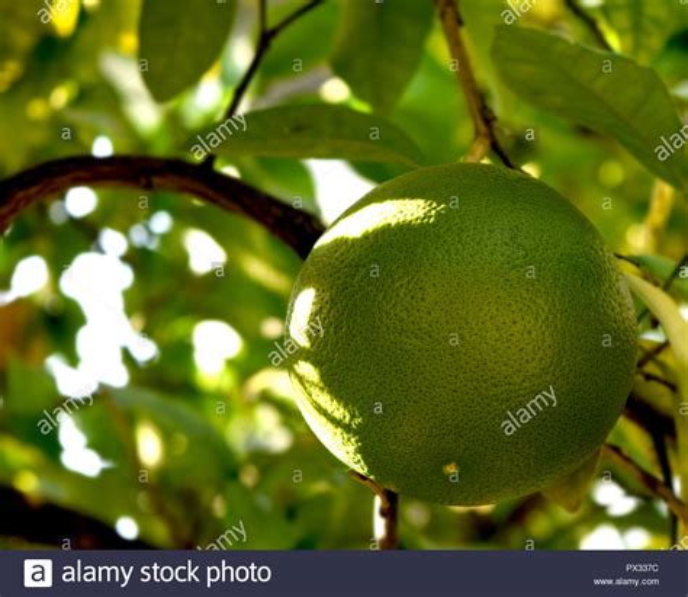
What is the depth value of the green leaf at (311,137) (centimetres)? -> 57.5
Along the viewing direction, how far away is the thin twig at (665,474) (centimetres)? -> 58.2
I need to know which is nearer the camera, the green grapefruit at (460,336) or the brown branch at (383,512). -> green grapefruit
